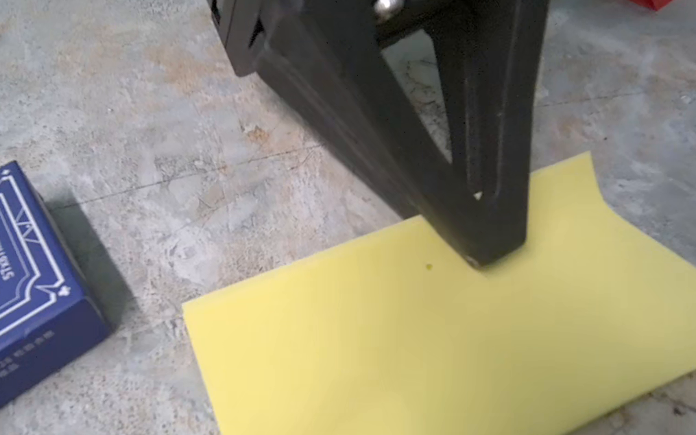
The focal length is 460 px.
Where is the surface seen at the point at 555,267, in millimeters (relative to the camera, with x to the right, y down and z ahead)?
(53, 14, 135)

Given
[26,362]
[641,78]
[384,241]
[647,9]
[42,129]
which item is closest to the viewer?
[26,362]

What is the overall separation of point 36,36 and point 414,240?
0.202 m

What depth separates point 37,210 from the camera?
4.58 inches

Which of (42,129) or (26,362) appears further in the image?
(42,129)

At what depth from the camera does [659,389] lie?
0.117 metres

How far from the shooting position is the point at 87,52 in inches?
7.82

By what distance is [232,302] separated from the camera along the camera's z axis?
0.385ft

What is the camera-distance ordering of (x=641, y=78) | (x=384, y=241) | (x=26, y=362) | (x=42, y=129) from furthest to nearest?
(x=641, y=78), (x=42, y=129), (x=384, y=241), (x=26, y=362)

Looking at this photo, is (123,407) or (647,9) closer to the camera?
(123,407)

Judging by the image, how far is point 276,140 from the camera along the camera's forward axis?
0.167 m

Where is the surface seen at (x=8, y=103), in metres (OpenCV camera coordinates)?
(-0.142, -0.045, 0.175)

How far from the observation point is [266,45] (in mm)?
114

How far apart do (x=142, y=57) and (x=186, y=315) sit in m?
0.132

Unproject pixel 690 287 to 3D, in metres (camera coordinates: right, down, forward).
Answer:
(0.084, 0.018, 0.135)

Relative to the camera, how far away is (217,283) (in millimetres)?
128

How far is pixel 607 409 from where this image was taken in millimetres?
112

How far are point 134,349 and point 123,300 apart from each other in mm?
16

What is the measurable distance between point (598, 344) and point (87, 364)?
0.128m

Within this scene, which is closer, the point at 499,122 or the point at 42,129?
the point at 499,122

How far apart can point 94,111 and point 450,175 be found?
140mm

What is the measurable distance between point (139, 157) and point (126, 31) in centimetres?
8.5

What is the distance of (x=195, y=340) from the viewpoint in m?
0.110
